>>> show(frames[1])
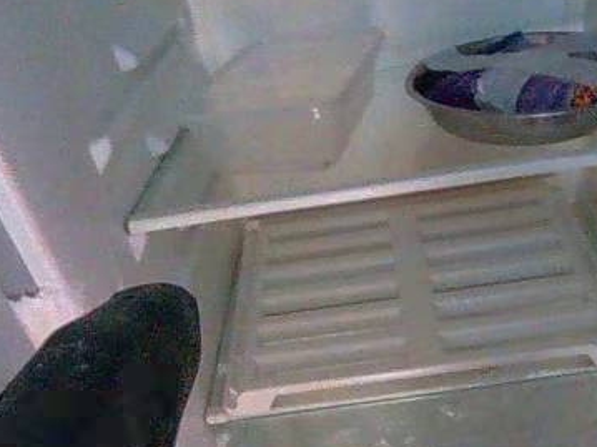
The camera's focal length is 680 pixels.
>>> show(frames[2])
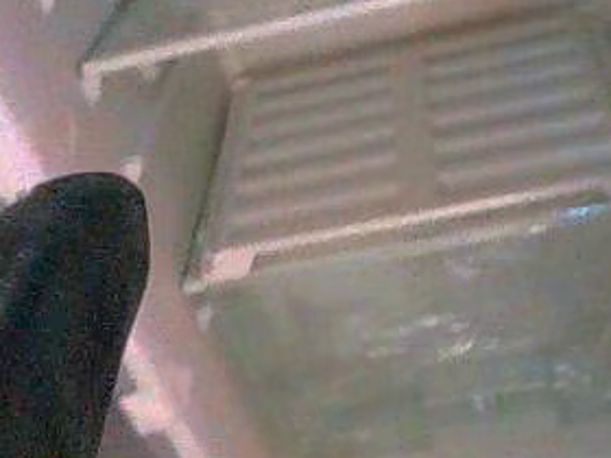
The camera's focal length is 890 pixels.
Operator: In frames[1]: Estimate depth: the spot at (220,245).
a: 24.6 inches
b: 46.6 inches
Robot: a
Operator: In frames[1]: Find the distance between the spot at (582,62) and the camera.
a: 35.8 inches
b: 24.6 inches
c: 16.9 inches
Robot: c
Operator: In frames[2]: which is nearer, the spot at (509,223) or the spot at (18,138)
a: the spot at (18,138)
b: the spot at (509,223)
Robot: a
